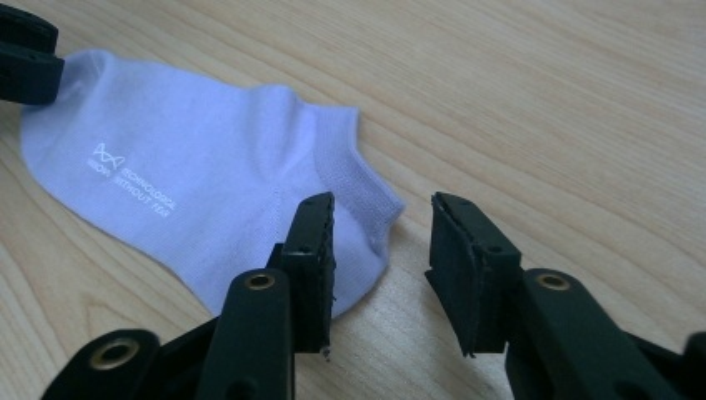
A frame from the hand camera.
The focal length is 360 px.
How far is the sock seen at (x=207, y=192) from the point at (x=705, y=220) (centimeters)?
16.9
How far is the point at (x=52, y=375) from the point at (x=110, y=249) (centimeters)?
4.2
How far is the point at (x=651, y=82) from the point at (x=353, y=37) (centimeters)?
12.9
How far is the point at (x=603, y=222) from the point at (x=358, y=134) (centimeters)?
9.2
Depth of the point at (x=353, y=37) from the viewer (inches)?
7.0
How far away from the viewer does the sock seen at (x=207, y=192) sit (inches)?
5.3
